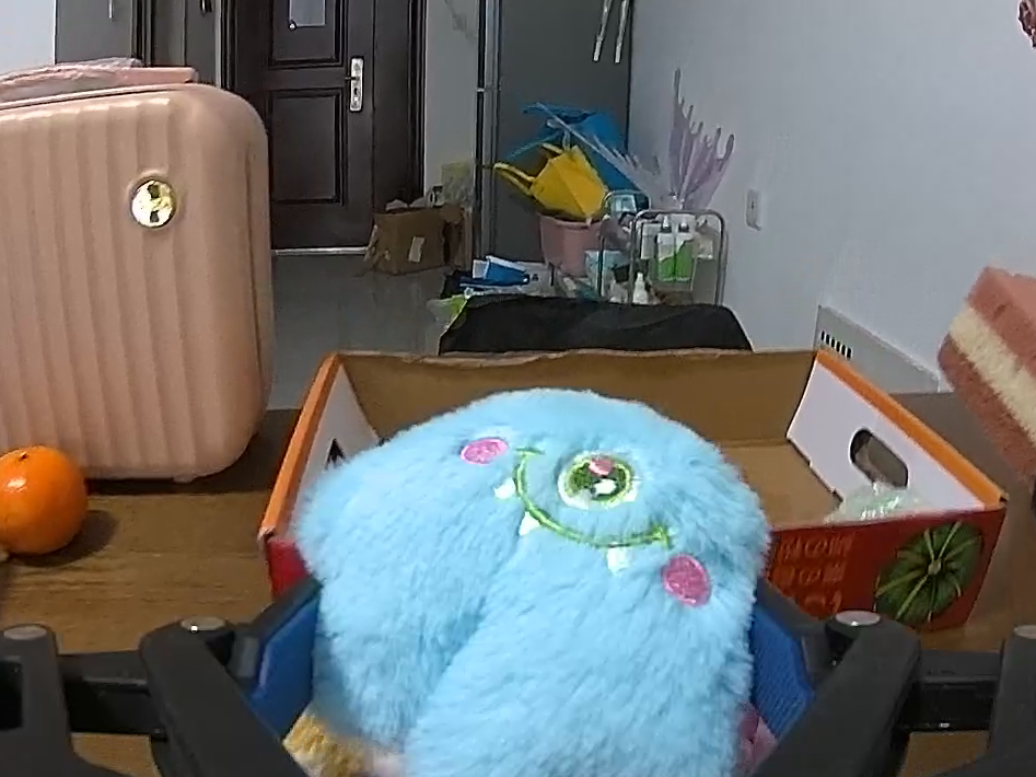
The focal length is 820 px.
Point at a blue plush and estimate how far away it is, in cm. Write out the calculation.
Pixel: (535, 570)
Endpoints: (322, 595), (751, 602)
Span in pixels = √((751 − 322)² + (602 − 595)²) = 429 px
Physical span ≈ 7.1 cm
Distance = focal length × physical span ÷ span in pixels = 820 × 7.1 ÷ 429 = 13.6 cm
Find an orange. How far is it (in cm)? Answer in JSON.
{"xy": [31, 497], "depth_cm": 37.1}
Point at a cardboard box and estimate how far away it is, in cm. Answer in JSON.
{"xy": [796, 417], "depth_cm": 55.4}
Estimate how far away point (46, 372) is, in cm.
41.9
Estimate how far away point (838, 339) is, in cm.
149.0
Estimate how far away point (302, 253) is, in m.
4.627
